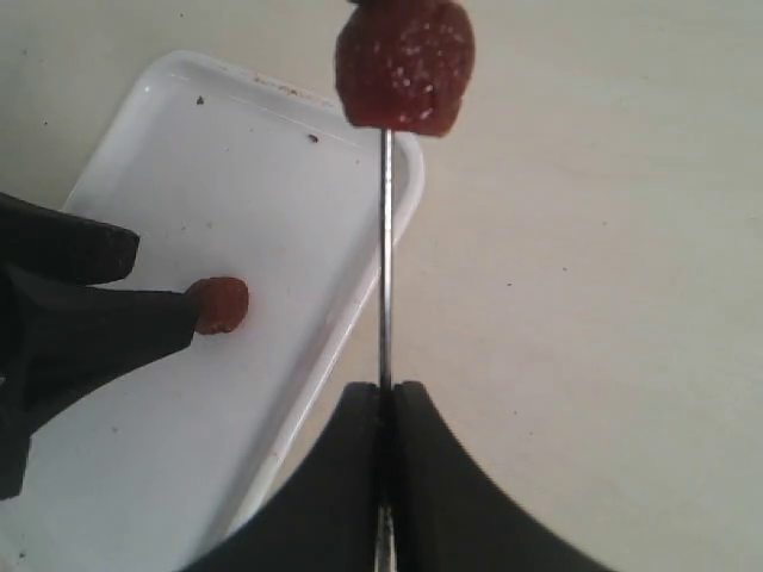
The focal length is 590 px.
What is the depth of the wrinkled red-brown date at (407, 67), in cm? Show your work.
Physical size ≈ 2.3 cm
Opposite edges: (335, 67), (472, 67)
Size in pixels = 472 - 335 = 137 px
Distance = focal length * physical size / size in pixels = 590 * 2.3 / 137 = 9.9 cm
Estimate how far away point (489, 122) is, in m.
0.245
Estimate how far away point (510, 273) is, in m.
0.223
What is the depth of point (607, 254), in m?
0.211
